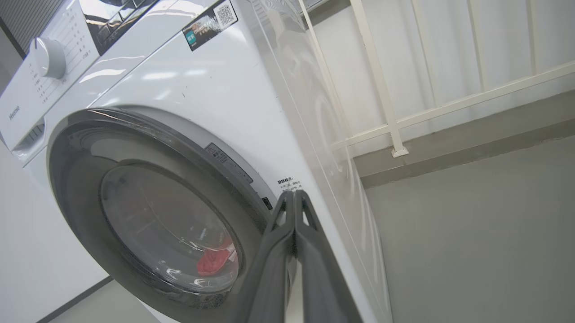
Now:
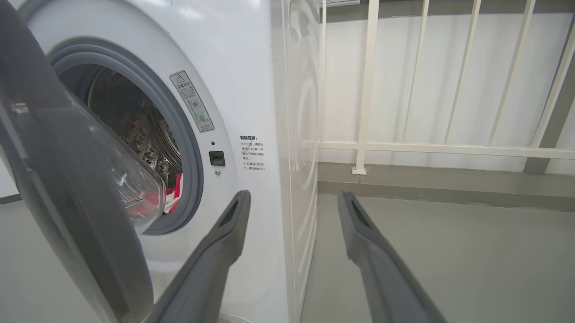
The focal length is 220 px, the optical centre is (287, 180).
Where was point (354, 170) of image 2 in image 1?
[394, 153]
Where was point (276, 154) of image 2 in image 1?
[315, 185]
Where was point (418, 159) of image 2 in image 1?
[460, 116]
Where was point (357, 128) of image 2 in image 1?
[381, 111]
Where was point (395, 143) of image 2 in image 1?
[427, 111]
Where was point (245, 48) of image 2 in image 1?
[255, 107]
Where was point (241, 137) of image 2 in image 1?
[278, 181]
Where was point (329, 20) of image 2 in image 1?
[314, 23]
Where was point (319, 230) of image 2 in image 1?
[380, 228]
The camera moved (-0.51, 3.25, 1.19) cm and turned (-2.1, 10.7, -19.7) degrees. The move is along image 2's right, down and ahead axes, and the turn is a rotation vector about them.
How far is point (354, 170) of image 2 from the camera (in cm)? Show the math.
In image 1: (394, 153)
Lens distortion: small
Without the rotation = (394, 153) rotated by (2.1, -10.7, 19.7) degrees = (352, 176)
Shift in y = 176 - 170 = 6 px, too small to triangulate
Depth by eye ≈ 124.8 cm
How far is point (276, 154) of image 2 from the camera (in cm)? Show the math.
In image 1: (315, 185)
Lens distortion: small
Without the rotation = (315, 185) rotated by (2.1, -10.7, 19.7) degrees = (273, 179)
Shift in y = 179 - 154 = 25 px
Pixels from centre = 179 - 180 = -1 px
Depth = (focal length × move down - pixels from centre × move ahead) / shift = (220 × 3.25 - (-1) × 1.19) / 25 = (715 - (-1.19)) / 25 = 716.19 / 25 = 28.6 cm
